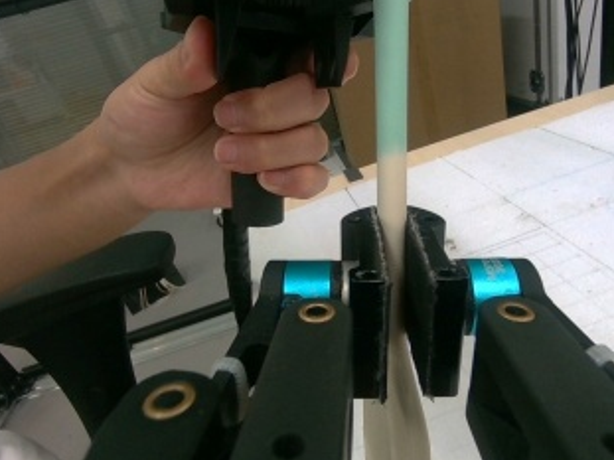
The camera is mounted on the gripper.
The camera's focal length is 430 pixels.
Camera-to-pixel (222, 137) range? Use inches. Number only. -> 8.4
i need the depth for pixel (579, 164)
Use inches. Number only. -> 15.8
How far is pixel (589, 198) beyond pixel (429, 387) as seen from the camera? Use inches. Number only. -> 10.5
Give the depth of pixel (212, 172) relative to the camera. Use inches. Number only. -> 9.7
Along the viewing direction, how far away is pixel (575, 320)? Use inches. Number only. -> 9.6
Taking depth into account, what's the distance between pixel (437, 427) and pixel (212, 172)? Use inches. Number only. -> 7.2
distance from camera to pixel (437, 427)? Use inches. Number only. -> 8.5
